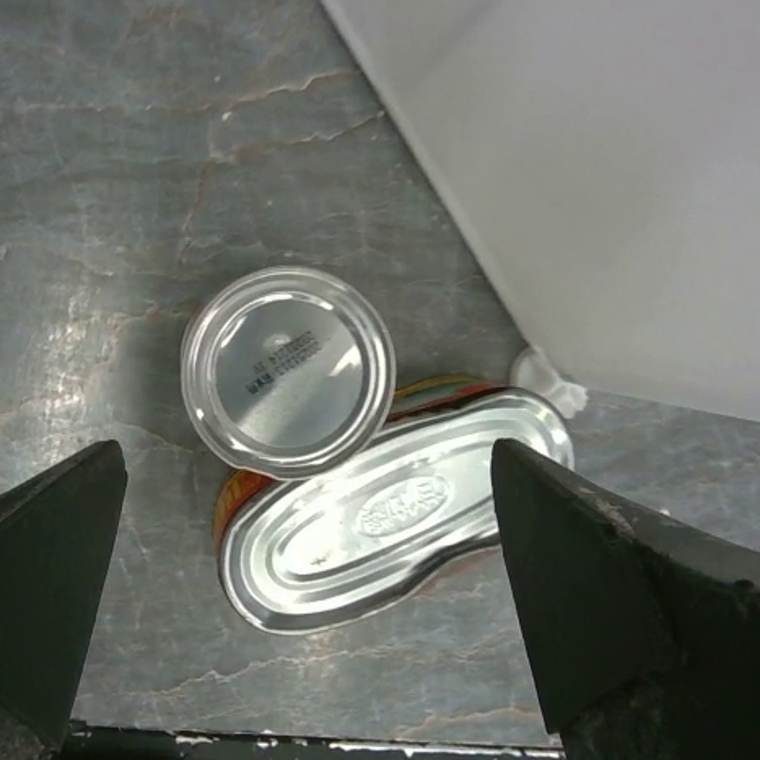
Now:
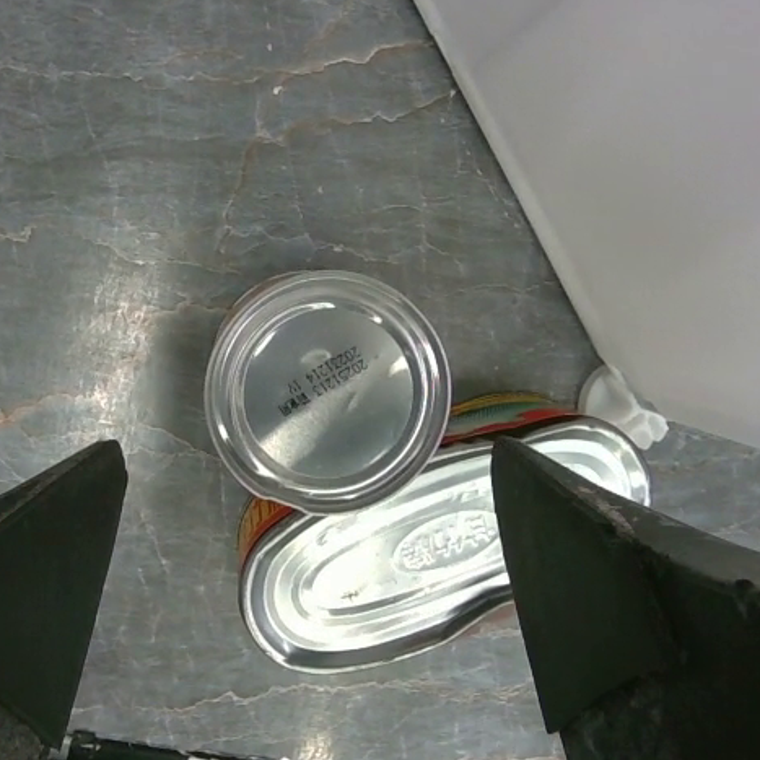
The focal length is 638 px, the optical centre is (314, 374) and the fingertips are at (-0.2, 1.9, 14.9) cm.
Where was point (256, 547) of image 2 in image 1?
[231, 522]
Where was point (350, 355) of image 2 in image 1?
[306, 338]
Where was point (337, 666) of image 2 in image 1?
[311, 626]
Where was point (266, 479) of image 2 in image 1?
[240, 452]
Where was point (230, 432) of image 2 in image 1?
[205, 411]
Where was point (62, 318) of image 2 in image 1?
[38, 328]
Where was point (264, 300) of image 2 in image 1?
[228, 294]
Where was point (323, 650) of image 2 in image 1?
[297, 613]
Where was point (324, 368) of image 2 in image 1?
[284, 350]
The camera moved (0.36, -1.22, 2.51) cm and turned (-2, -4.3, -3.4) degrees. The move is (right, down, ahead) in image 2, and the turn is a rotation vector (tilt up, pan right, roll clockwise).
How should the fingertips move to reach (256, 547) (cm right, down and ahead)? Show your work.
Match in image 1: (231, 522)
Lens distortion: small
Corrected for the turn = (231, 522) rotated by (2, 4.3, 3.4) degrees = (272, 494)
Shift in y = 494 - 547 = -53 px
Pixels from centre = 494 - 374 = 120 px
Depth = (focal length × move down - pixels from centre × move ahead) / shift = (638 × (-1.22) - 120 × 2.51) / (-53) = (-778.36 - 301.2) / (-53) = -1079.56 / (-53) = 20.4 cm
Right of the camera = (x - centre x) × depth / focal length = (256 - 314) × 20.4 / 638 = -1.9 cm
Down from the camera = (y - centre y) × depth / focal length = (547 - 374) × 20.4 / 638 = 5.5 cm
From the fingertips = (right, down, depth) - fingertips = (-1.9, 5.5, 20.4) - (-0.2, 1.9, 14.9) = (-1.7, 3.6, 5.5) cm
Would closing now pinch that exact spot? no
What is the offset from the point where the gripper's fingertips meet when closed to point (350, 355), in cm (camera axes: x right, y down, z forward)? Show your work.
Match in image 1: (306, 338)
Lens distortion: small
Corrected for the turn = (306, 338) rotated by (2, 4.3, 3.4) degrees = (357, 317)
Shift in y = 317 - 355 = -38 px
Pixels from centre = 317 - 374 = -57 px
Depth = (focal length × move down - pixels from centre × move ahead) / shift = (638 × (-1.22) - (-57) × 2.51) / (-38) = (-778.36 - (-143.07)) / (-38) = -635.29 / (-38) = 16.7 cm
Right of the camera = (x - centre x) × depth / focal length = (350 - 314) × 16.7 / 638 = 0.9 cm
Down from the camera = (y - centre y) × depth / focal length = (355 - 374) × 16.7 / 638 = -0.5 cm
From the fingertips = (right, down, depth) - fingertips = (0.9, -0.5, 16.7) - (-0.2, 1.9, 14.9) = (1.1, -2.4, 1.8) cm
Would closing now pinch that exact spot? no
